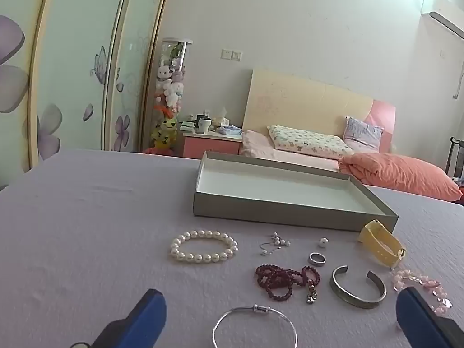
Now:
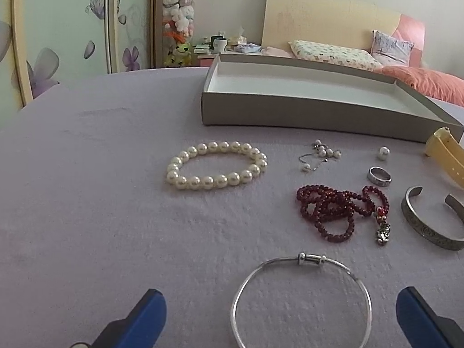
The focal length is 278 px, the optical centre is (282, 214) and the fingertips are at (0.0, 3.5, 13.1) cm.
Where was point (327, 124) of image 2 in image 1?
[285, 220]
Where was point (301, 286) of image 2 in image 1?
[254, 324]
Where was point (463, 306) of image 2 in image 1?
[368, 344]
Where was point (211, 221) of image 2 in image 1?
[200, 283]
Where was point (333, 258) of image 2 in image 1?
[275, 309]
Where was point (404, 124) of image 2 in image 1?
[345, 218]
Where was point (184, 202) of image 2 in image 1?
[182, 269]
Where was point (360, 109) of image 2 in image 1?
[311, 210]
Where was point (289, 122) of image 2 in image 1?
[255, 218]
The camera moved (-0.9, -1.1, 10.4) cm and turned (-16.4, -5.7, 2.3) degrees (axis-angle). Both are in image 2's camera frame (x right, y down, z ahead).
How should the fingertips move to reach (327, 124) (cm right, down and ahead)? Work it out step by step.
Same point in image 1: (285, 220)
Lens distortion: too large to triangulate
Depth ≈ 27.9 cm
Right of the camera ≈ 4.7 cm
Down from the camera ≈ -9.5 cm
From the fingertips = (right, down, depth) - fingertips = (4.7, -9.5, 27.9) - (0.0, 3.5, 13.1) = (4.7, -13.0, 14.8) cm
Is that point where the fingertips would close? no
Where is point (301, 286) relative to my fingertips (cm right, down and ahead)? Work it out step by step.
Same point in image 1: (254, 324)
Lens distortion: too large to triangulate
Depth ≈ 14.5 cm
Right of the camera = (x - centre x) * depth / focal length = (301 - 282) * 14.5 / 278 = 1.0 cm
Down from the camera = (y - centre y) * depth / focal length = (286 - 214) * 14.5 / 278 = 3.8 cm
From the fingertips = (right, down, depth) - fingertips = (1.0, 3.8, 14.5) - (0.0, 3.5, 13.1) = (1.0, 0.3, 1.4) cm
Is that point where the fingertips would close? maybe
